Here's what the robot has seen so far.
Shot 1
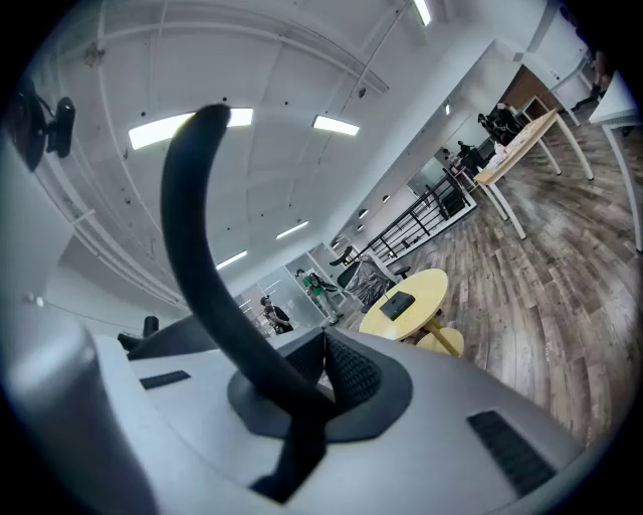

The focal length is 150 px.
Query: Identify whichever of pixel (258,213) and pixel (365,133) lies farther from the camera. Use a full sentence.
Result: Between pixel (258,213) and pixel (365,133), the more distant from the lens is pixel (258,213).
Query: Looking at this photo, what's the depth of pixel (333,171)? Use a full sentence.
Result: The camera's distance to pixel (333,171) comes out to 14.9ft.
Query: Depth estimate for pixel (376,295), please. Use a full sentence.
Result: Measured from the camera, pixel (376,295) is 5.3ft away.
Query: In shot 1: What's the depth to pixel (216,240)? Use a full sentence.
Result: The camera's distance to pixel (216,240) comes out to 12.5ft.
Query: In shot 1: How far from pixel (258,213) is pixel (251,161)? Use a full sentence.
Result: A string stretched from pixel (251,161) to pixel (258,213) would measure 5.9ft.
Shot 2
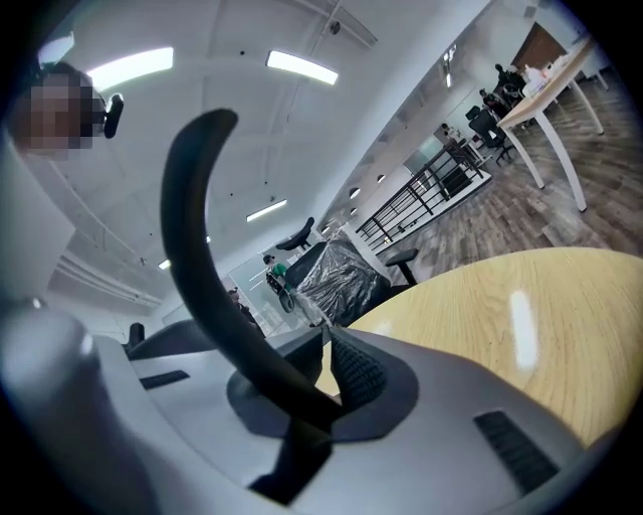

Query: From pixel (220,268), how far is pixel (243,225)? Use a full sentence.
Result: Taking depth into account, pixel (220,268) and pixel (243,225) are 5.1ft apart.
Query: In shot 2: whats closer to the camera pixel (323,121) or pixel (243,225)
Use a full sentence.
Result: From the camera's viewpoint, the closer of pixel (323,121) and pixel (243,225) is pixel (323,121).
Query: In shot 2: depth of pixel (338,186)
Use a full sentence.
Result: The camera sees pixel (338,186) at a depth of 13.4ft.
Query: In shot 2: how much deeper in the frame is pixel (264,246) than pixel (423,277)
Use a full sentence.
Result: Seen from the camera, pixel (264,246) lies further off than pixel (423,277) by about 9.9ft.
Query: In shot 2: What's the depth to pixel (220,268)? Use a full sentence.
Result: Measured from the camera, pixel (220,268) is 12.7ft away.
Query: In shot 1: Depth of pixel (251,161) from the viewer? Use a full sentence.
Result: The camera is separated from pixel (251,161) by 8.8ft.
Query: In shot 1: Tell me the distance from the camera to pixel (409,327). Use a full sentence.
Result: From the lens, pixel (409,327) is about 1.9ft away.
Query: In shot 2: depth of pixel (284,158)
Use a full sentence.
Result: Measured from the camera, pixel (284,158) is 12.1ft away.
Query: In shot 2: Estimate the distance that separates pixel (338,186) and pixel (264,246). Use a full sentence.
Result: Pixel (338,186) and pixel (264,246) are 9.5ft apart.
